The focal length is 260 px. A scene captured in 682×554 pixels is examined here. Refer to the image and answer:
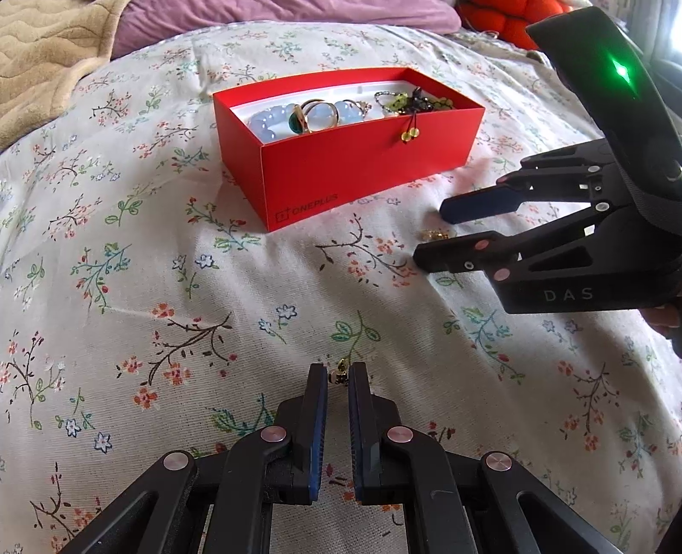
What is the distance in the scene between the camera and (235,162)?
179 mm

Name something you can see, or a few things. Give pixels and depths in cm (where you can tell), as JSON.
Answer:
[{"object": "small gold earring", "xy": [341, 370]}, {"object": "orange cushion", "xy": [507, 21]}, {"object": "red box", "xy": [362, 170], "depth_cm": 17.9}]

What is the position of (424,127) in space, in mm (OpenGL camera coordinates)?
(53, 102, -177)

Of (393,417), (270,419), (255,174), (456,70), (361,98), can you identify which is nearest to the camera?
(393,417)

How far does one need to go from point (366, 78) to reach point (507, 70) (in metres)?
0.374

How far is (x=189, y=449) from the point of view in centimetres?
9.9

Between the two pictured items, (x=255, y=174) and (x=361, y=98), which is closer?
(x=255, y=174)

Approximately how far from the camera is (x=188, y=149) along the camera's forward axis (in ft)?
0.688

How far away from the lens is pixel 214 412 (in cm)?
11.1

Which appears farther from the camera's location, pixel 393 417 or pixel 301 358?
pixel 301 358

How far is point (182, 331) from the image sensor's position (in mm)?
128

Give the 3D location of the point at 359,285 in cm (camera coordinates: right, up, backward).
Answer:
(0.9, 0.0, -15.6)

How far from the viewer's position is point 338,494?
99mm

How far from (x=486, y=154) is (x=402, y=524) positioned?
28.9cm

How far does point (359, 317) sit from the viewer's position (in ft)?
0.481

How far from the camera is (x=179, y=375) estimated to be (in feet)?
0.382

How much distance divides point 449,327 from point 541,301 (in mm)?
52

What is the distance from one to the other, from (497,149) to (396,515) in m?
0.305
